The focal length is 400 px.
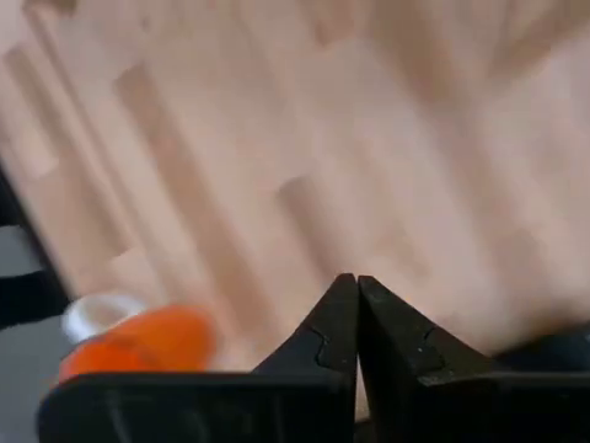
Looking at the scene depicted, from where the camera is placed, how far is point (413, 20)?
306mm

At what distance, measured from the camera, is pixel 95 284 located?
0.398 meters

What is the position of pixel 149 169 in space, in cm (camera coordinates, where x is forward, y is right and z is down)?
(37.3, -13.3, -4.8)

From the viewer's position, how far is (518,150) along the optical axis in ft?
0.983

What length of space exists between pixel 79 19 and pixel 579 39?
424mm

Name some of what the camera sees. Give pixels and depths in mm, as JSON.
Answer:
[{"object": "orange mug", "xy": [138, 345], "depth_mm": 303}]

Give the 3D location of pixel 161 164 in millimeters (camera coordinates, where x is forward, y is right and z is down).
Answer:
(370, -121, -52)

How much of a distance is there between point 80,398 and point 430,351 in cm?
4.9

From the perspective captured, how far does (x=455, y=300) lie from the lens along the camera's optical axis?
0.314 meters

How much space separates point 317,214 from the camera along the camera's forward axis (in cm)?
33.6

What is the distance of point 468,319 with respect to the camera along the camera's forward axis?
0.312 meters

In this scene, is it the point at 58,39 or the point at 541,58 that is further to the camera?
the point at 58,39

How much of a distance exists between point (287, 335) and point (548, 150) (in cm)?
26.2

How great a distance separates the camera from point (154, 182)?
37.4cm

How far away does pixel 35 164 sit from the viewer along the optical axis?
406mm
